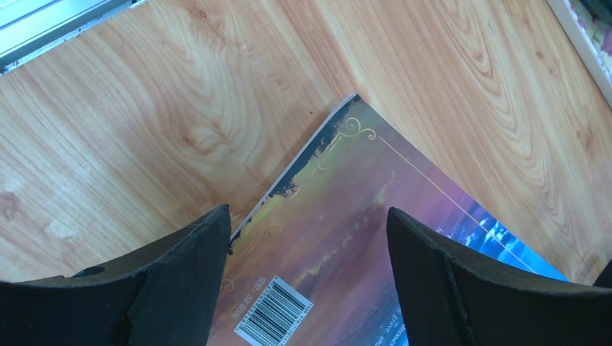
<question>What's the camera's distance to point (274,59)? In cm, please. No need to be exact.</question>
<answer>That's 17 cm.</answer>
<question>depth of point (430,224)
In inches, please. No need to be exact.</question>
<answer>The depth is 6 in.</answer>
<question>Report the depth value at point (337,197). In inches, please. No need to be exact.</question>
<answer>Roughly 6 in from the viewpoint.</answer>
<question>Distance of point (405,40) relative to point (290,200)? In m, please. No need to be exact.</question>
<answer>My estimate is 0.14 m.</answer>
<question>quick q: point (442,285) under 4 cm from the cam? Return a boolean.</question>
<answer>False</answer>
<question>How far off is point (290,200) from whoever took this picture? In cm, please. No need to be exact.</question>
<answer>Close to 16 cm.</answer>
